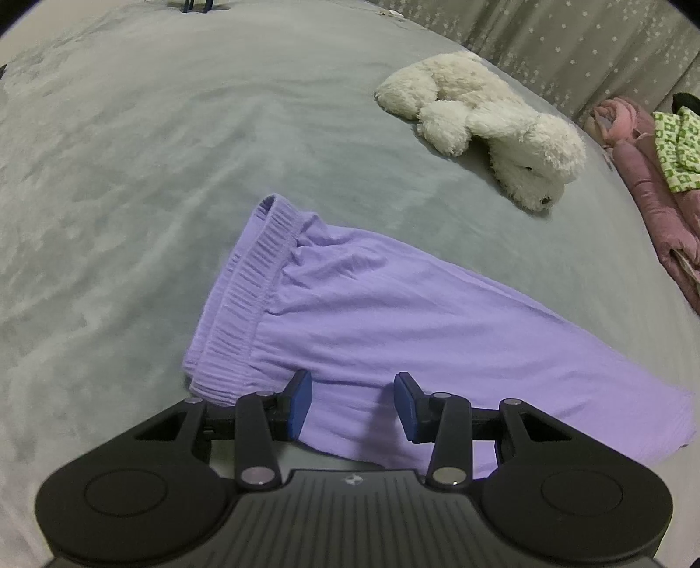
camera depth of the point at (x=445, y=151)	31.9 centimeters
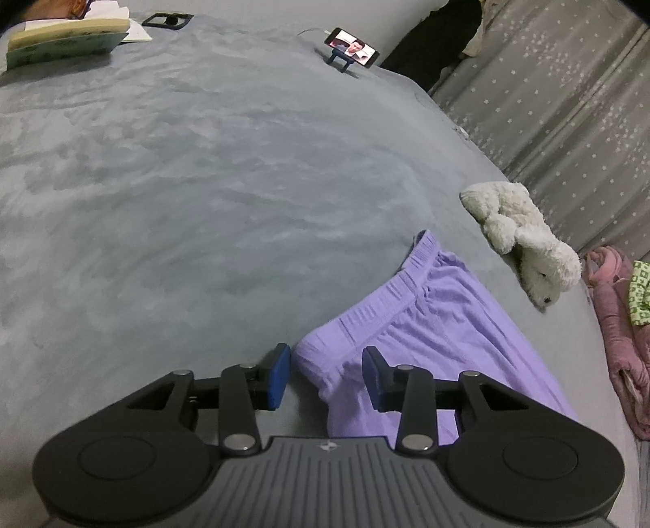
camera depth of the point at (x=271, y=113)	32.0 centimeters
